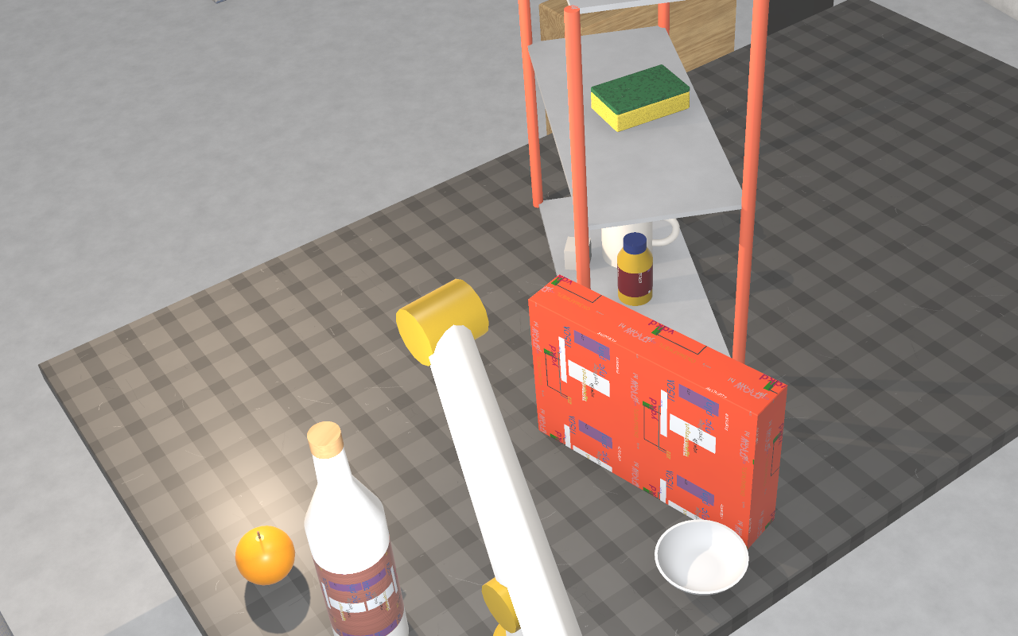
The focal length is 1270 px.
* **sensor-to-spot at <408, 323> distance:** 1.05 m
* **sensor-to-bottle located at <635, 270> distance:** 1.63 m
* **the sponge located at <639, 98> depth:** 1.51 m
